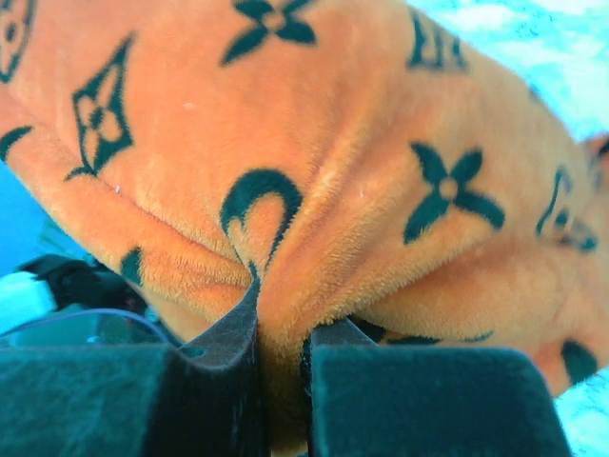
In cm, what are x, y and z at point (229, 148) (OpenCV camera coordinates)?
(-2.8, -3.0, 13.9)

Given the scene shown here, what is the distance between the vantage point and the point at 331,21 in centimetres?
15.2

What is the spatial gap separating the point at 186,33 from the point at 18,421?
0.560 feet

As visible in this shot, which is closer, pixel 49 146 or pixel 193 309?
pixel 193 309

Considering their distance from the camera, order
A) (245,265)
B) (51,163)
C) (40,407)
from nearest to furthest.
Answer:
1. (40,407)
2. (245,265)
3. (51,163)

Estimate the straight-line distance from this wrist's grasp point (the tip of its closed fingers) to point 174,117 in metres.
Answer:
0.082

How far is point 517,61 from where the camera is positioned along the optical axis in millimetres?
416

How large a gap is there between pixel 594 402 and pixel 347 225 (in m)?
0.381

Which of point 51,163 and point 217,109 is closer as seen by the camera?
point 217,109

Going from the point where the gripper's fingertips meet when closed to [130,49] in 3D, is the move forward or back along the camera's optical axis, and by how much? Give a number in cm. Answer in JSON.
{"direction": "forward", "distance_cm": 2.6}

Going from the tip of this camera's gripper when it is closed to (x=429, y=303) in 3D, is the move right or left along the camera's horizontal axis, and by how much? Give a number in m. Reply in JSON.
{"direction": "right", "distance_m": 0.052}

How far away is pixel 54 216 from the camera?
6.98 inches

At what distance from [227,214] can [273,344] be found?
0.062 meters

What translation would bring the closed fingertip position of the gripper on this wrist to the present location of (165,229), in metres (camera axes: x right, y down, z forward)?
(-0.050, -0.018, 0.001)

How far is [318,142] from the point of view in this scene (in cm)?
12.8

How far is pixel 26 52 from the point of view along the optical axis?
0.710 feet

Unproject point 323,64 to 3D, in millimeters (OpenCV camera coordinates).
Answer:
(6, -64, 143)

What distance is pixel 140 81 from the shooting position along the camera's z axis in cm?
16.9

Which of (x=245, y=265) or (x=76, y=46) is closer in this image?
(x=245, y=265)

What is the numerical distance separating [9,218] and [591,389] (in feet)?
3.075

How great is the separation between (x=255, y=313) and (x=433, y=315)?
74mm

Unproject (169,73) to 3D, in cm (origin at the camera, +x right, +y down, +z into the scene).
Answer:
(-6.0, -6.8, 16.3)

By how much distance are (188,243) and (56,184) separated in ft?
0.294

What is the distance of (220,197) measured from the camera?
13.5cm

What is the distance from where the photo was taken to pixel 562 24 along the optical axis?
401mm

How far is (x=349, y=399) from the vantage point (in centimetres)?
3.1

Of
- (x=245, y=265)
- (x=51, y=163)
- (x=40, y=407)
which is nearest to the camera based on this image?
(x=40, y=407)
